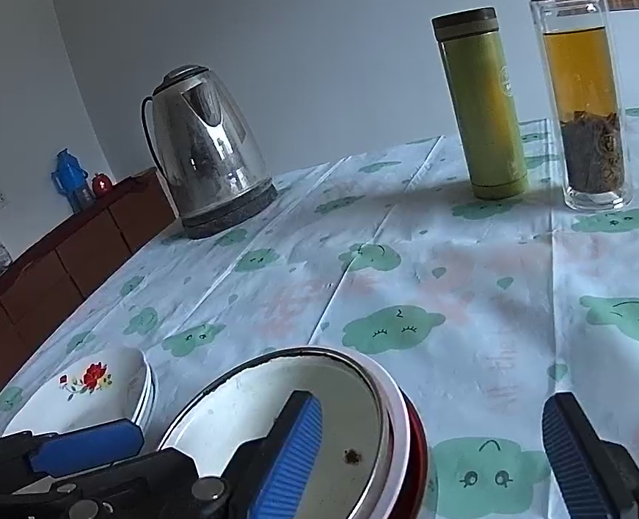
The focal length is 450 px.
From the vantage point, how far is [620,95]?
0.935ft

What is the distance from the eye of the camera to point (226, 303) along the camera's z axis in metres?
0.430

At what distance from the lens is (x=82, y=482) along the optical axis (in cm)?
11.8

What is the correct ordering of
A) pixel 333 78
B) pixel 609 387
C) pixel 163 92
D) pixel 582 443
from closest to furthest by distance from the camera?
1. pixel 582 443
2. pixel 609 387
3. pixel 163 92
4. pixel 333 78

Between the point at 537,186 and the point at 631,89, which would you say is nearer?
the point at 537,186

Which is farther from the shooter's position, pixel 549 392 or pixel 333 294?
pixel 333 294

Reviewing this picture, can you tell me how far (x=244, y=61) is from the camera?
75.75 inches

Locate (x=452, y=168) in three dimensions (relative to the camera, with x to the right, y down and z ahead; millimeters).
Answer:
(161, -114, 534)

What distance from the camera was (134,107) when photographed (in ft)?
7.700

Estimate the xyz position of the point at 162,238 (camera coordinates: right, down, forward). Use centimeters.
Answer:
(-28.3, -3.9, 77.3)

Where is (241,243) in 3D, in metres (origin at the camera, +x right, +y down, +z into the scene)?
(-0.100, -0.021, 0.570)

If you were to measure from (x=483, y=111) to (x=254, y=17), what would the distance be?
5.749 feet

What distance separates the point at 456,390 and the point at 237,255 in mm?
360

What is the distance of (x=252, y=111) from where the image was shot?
2.043 meters

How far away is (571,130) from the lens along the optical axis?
0.317 meters

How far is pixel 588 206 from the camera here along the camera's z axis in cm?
33.2

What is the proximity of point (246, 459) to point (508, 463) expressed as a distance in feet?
0.425

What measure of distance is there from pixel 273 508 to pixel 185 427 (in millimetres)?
114

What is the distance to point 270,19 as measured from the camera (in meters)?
1.767

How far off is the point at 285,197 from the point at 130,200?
1.960m

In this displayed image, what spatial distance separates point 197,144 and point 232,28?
1.545 meters

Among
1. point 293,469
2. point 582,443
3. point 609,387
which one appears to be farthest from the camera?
point 609,387
